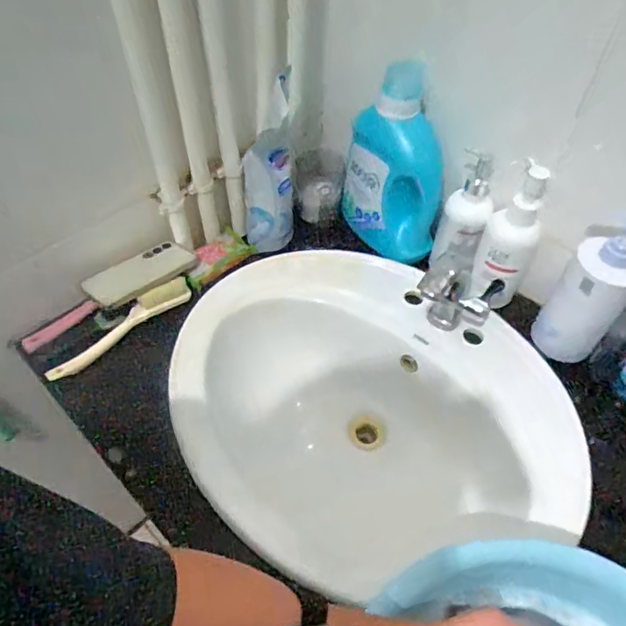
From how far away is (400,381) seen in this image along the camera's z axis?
77.5cm

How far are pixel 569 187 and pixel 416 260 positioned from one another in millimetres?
233

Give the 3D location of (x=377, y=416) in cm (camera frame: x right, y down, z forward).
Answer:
(9.6, 15.4, 78.9)

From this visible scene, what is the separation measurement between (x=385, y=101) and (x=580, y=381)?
46.4cm

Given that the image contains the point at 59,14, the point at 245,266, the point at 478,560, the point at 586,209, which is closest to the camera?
the point at 478,560

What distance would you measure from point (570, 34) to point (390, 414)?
0.538 meters

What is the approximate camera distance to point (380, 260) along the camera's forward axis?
81.7 centimetres

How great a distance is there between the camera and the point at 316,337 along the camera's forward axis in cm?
78.8

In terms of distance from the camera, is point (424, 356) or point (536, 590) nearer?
point (536, 590)

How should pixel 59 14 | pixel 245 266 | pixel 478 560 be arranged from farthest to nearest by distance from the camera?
1. pixel 245 266
2. pixel 59 14
3. pixel 478 560

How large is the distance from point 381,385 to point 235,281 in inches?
10.42

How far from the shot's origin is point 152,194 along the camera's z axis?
75.4cm

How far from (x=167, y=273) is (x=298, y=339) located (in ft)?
0.700

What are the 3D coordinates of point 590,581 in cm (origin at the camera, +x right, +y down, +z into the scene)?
(23.7, 23.0, 45.2)

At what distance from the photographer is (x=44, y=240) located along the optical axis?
678 millimetres

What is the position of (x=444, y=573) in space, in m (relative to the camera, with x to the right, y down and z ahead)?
(0.115, 0.230, 0.466)

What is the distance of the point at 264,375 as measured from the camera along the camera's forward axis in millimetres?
794

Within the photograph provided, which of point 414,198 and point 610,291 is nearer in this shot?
point 610,291

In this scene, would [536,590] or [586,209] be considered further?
[586,209]

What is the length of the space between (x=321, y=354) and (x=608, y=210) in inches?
17.15

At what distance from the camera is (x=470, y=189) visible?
2.345 feet

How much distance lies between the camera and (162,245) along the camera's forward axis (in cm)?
77.8

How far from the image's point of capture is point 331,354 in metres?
0.795
